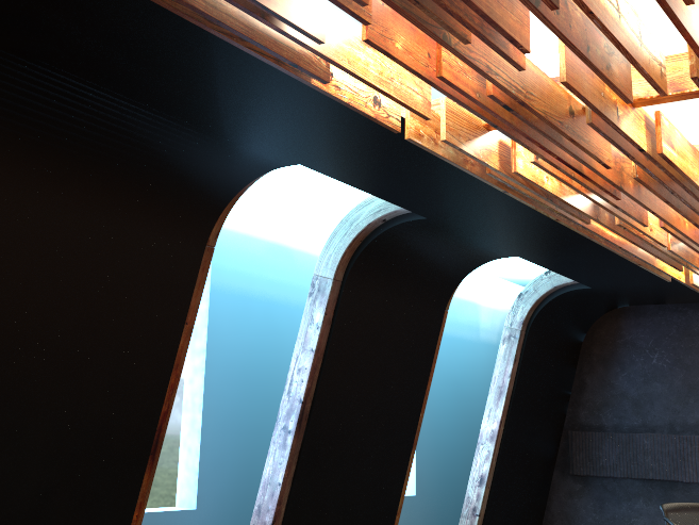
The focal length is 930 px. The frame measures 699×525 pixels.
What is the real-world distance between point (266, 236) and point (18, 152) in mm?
3805

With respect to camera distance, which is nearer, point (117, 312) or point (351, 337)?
point (117, 312)

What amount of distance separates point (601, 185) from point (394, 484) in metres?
3.65

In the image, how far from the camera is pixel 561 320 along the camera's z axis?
32.3 feet

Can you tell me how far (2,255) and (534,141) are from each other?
2.47m

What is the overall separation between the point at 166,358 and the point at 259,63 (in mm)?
2189

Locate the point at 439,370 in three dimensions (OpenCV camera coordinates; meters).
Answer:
(0.97, 1.15, 10.33)

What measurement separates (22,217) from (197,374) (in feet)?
9.98

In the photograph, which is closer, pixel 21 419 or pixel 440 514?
pixel 21 419

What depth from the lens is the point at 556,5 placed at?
9.20 feet

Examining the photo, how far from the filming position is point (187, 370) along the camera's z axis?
23.5 feet

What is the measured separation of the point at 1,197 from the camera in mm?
4163

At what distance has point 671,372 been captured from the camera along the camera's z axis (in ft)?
33.0

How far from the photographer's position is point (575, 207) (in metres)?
5.37

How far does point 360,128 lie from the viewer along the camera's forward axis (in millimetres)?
4431

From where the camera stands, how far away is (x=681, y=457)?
389 inches

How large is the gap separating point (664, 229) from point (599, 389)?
4.84 metres

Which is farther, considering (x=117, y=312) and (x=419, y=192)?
(x=419, y=192)

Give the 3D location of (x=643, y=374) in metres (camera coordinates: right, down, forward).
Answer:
(3.07, 1.15, 10.21)

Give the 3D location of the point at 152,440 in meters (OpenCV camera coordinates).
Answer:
(-1.11, 0.99, 5.30)

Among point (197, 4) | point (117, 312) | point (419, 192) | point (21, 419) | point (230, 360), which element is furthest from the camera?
point (230, 360)

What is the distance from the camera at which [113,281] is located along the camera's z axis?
4.82m

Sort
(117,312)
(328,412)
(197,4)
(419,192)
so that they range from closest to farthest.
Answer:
(197,4) → (117,312) → (419,192) → (328,412)
